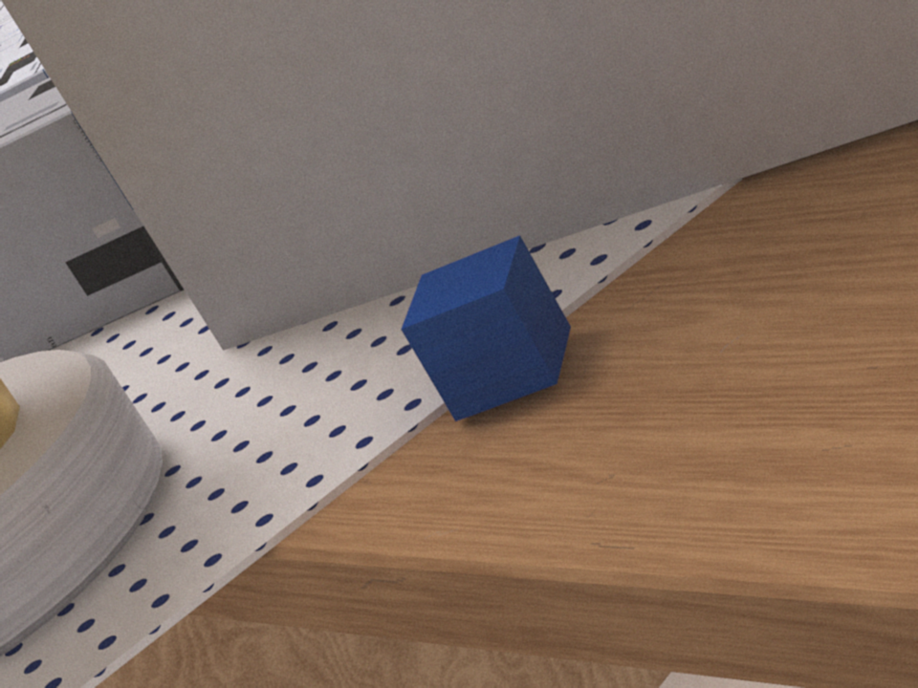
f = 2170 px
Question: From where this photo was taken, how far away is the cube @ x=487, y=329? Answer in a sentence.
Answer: The camera sees the cube @ x=487, y=329 at a depth of 20.7 inches.

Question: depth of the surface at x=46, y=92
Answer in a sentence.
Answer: The distance from the camera to the surface at x=46, y=92 is 29.6 inches.

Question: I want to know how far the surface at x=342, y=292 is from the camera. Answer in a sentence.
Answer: The surface at x=342, y=292 sits 25.2 inches from the camera.

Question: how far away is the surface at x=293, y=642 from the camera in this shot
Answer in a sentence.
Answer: The z-distance from the camera to the surface at x=293, y=642 is 56.2 inches.

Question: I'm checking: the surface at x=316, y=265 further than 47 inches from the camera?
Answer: No

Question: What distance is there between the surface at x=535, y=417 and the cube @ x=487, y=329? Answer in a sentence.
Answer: Measured point to point, the surface at x=535, y=417 and the cube @ x=487, y=329 are 1.0 inches apart.

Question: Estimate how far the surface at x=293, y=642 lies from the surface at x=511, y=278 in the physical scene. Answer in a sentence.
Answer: Between the surface at x=511, y=278 and the surface at x=293, y=642, the distance is 36.7 inches.

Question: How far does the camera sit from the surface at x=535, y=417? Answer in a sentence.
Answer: Seen from the camera, the surface at x=535, y=417 lies at a depth of 20.7 inches.

